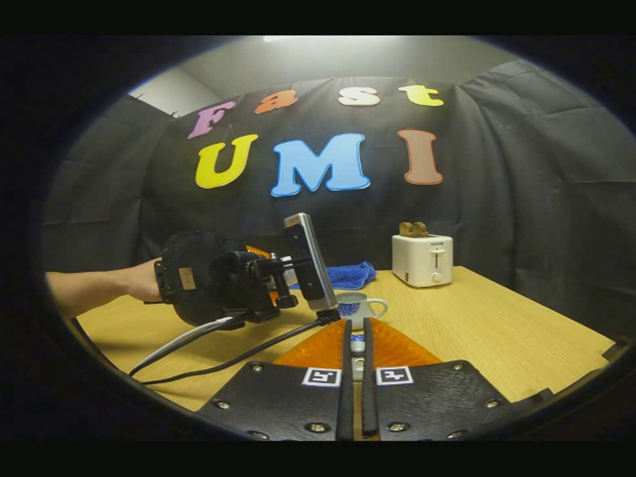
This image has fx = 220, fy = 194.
(1) The teapot lid at [357, 344] or the blue cloth at [348, 274], farther from camera?
Solution: The blue cloth
(2) From the viewpoint of this shot, is the white toaster at [422, 260] under 21 centimetres away? (Y/N)
Solution: N
(3) Tell me which of pixel [378, 155] and pixel [182, 174] is more distant from the lens.
Solution: Pixel [182, 174]
(4) I'd like the distance from the camera to pixel [209, 137].
Solution: About 86.4 centimetres
(5) Depth reading at pixel [403, 166]?
Solution: About 67.7 centimetres
(6) Depth to pixel [380, 292], please.
Solution: About 50.0 centimetres
(7) ok so pixel [243, 129] and pixel [490, 207], which one is further away from the camera in this shot
Solution: Pixel [243, 129]
